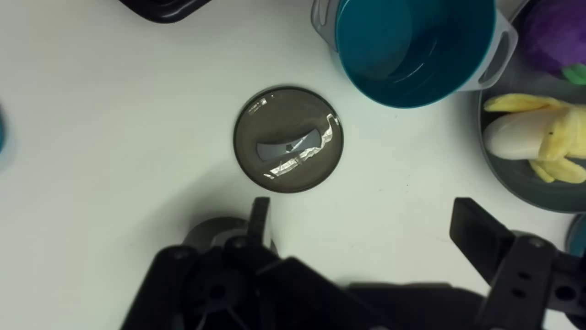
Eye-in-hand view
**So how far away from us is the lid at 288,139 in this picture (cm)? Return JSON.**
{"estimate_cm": 34.4}

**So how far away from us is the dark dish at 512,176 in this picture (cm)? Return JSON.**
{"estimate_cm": 35.1}

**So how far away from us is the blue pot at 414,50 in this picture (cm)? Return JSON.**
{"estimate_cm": 31.5}

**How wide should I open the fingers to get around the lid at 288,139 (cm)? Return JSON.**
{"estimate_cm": 11.4}

